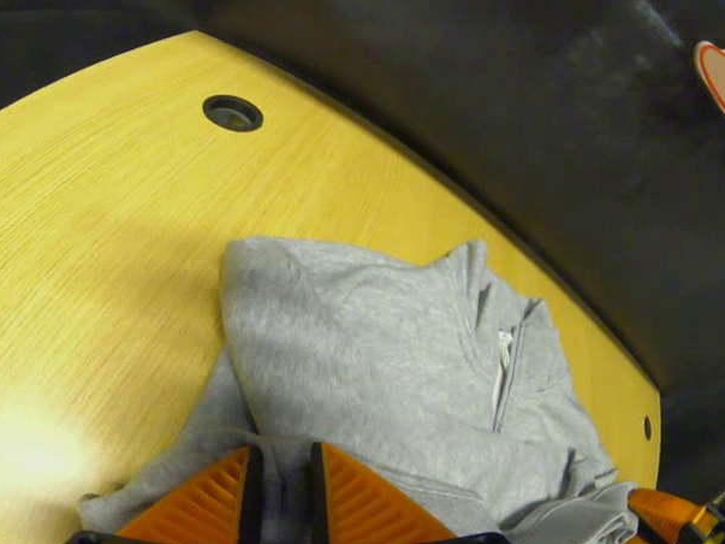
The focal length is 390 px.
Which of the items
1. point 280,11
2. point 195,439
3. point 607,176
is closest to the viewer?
point 195,439

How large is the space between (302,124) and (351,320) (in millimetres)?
220

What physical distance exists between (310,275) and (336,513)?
6.26 inches

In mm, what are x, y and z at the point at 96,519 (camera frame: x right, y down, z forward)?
(-96, 109, 91)

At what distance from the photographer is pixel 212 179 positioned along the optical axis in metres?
0.241

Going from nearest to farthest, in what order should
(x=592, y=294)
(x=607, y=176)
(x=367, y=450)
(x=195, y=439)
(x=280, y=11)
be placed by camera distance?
(x=195, y=439)
(x=367, y=450)
(x=280, y=11)
(x=607, y=176)
(x=592, y=294)

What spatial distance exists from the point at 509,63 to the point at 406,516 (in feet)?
1.137

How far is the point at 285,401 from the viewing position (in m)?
0.161

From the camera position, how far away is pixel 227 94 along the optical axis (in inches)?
11.55

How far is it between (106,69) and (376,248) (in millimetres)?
298

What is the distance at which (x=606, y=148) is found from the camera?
305 millimetres

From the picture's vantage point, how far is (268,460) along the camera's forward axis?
129mm

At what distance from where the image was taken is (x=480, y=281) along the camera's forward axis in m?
0.315

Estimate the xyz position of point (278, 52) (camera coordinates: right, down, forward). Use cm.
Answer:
(-7.0, -24.1, 30.9)

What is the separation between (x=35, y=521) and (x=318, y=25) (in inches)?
16.97

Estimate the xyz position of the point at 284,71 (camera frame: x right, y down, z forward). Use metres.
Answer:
(-0.075, -0.249, 0.362)

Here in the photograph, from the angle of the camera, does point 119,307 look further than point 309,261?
No

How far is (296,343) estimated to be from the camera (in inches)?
7.07

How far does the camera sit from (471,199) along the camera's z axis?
43.0 centimetres

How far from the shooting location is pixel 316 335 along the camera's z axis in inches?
7.33

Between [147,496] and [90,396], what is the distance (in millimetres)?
62

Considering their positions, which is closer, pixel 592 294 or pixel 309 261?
pixel 309 261
